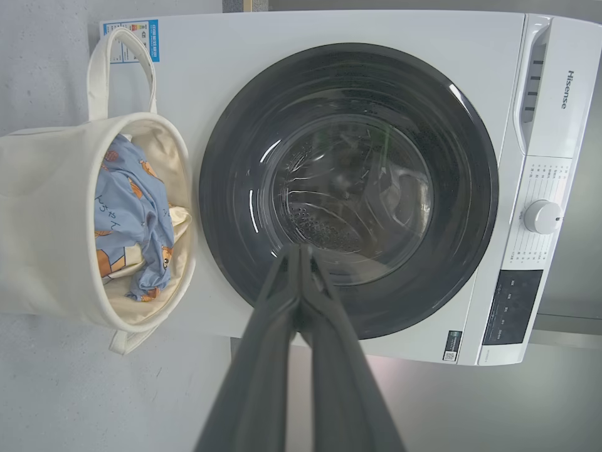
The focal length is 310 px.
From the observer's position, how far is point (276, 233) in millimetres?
580

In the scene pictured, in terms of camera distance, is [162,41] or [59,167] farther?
[162,41]

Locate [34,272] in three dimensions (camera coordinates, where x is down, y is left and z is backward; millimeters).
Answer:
(53, 302, -348)

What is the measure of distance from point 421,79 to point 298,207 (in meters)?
0.291

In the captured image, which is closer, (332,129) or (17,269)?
(17,269)

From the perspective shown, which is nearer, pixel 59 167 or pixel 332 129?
pixel 59 167

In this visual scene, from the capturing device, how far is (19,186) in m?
0.336

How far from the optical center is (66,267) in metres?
0.332

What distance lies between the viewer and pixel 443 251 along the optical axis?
50.8 cm

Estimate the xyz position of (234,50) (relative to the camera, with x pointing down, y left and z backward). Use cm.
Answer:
(-28.4, 10.8, -49.4)

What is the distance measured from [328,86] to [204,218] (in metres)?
0.300

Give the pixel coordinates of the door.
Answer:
(347, 188)

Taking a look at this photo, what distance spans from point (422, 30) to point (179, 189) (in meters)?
0.453

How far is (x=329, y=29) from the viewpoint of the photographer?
18.07 inches

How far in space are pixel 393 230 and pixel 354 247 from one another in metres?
0.076

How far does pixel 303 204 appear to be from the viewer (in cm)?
57.9

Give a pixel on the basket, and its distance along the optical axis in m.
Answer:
[26, 214], 0.336 m

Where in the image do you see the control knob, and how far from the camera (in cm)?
(542, 217), 49.8 cm

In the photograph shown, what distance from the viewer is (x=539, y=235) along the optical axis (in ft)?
1.702

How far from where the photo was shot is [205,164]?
0.512 metres
